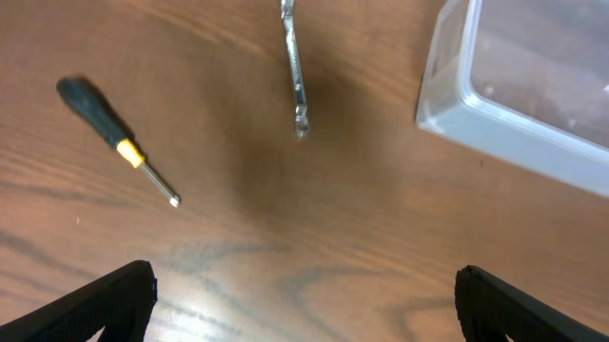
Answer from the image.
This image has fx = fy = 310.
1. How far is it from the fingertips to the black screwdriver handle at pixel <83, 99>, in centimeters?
roughly 27.7 cm
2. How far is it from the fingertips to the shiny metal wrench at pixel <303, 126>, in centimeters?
roughly 23.6 cm
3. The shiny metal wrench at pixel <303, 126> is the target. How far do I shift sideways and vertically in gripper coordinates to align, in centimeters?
left 0.3 cm and down 2.7 cm
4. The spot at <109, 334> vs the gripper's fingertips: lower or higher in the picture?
lower
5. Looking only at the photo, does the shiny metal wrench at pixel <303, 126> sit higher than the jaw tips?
yes
